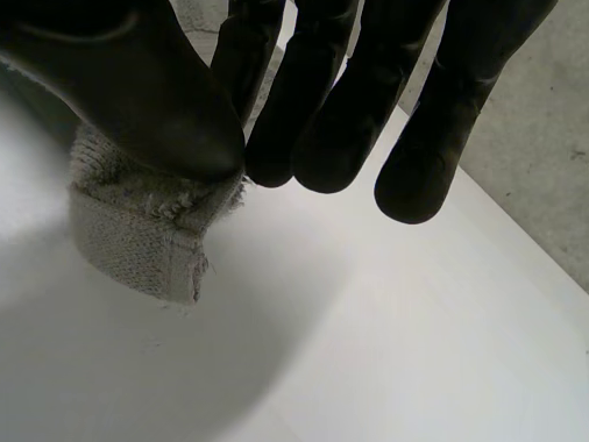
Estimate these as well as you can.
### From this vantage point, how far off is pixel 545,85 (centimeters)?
about 56.9cm

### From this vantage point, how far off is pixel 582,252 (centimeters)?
about 59.6cm

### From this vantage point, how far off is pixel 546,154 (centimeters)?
about 58.6cm

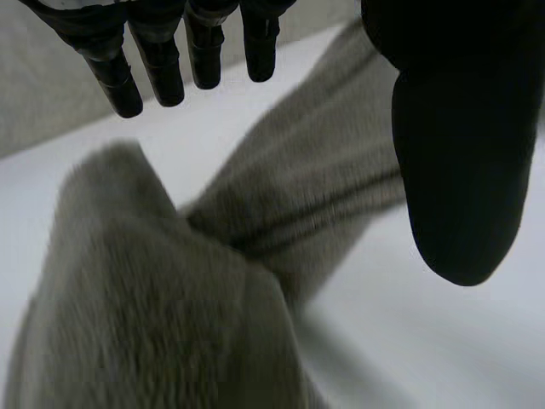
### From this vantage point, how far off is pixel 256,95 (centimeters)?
about 63.2cm

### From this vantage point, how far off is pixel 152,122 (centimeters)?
about 60.8cm

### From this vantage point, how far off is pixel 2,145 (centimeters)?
about 59.9cm

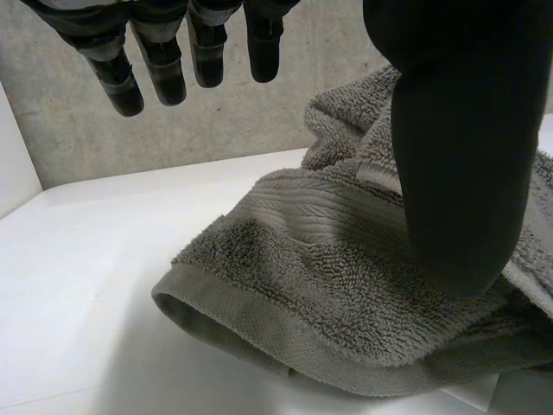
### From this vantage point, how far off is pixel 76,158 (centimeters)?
about 64.8cm

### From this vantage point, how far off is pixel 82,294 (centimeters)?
about 28.9cm

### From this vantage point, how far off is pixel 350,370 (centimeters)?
about 16.4cm

